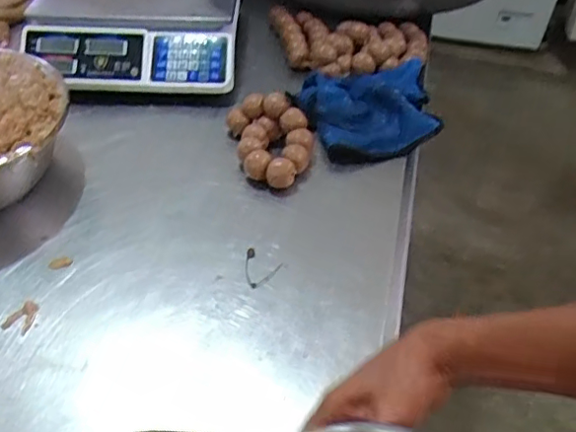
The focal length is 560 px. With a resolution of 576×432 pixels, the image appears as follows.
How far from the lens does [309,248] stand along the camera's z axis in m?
0.65

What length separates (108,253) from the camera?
2.078 ft

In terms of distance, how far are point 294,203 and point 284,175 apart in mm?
40

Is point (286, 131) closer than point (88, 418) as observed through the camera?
No

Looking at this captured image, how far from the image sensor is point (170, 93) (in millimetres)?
804

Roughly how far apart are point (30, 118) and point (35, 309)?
21.3cm

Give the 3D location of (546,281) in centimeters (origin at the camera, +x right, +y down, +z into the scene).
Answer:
(76.8, 19.5, 169.0)

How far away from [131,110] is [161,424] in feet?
1.55

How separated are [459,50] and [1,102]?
209.3 cm

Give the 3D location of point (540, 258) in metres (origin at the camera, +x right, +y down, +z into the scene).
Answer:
(0.752, 0.128, 1.692)

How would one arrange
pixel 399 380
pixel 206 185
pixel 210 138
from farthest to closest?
pixel 210 138
pixel 206 185
pixel 399 380

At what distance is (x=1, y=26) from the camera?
0.89 m

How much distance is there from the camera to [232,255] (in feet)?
2.07

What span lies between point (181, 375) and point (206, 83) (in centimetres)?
43.6

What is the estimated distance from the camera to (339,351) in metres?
0.55

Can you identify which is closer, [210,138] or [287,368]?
[287,368]

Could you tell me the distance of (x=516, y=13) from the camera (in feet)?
6.78

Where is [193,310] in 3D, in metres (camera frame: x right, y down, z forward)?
(-0.098, 0.098, 0.575)

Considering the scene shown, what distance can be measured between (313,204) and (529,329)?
335 millimetres

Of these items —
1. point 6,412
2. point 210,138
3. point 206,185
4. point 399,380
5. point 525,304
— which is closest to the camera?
point 399,380

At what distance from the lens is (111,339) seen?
555 mm

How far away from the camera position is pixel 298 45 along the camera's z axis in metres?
0.92

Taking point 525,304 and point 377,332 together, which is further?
point 525,304
